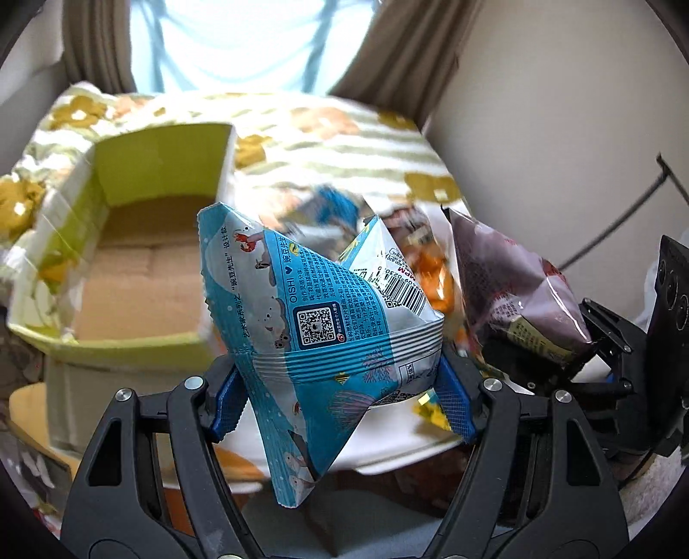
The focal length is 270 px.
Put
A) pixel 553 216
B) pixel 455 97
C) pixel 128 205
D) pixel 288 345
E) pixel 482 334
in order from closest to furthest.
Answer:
pixel 288 345, pixel 482 334, pixel 128 205, pixel 553 216, pixel 455 97

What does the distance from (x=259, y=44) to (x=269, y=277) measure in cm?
152.4

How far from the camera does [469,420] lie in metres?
0.07

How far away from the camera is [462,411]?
72 mm

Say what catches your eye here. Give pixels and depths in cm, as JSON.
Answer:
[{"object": "blue bag", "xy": [310, 310], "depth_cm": 8.3}, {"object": "open yellow box", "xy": [142, 267], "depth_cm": 28.4}]

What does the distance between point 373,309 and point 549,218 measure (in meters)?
0.89

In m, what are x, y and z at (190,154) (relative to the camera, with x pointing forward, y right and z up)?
(0.323, -0.230, 0.163)

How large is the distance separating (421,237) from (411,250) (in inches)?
0.96

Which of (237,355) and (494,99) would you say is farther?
(494,99)

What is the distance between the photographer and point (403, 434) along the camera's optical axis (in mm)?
252

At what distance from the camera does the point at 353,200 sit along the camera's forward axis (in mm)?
358

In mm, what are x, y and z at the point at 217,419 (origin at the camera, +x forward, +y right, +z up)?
(65, -39, -48)

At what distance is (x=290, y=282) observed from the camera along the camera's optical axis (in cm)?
8.4

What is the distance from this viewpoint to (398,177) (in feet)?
2.80

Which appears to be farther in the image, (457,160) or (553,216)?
(457,160)

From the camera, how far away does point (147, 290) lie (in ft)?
0.89

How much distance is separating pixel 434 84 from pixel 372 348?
4.865 feet

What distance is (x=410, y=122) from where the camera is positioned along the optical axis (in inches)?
46.07
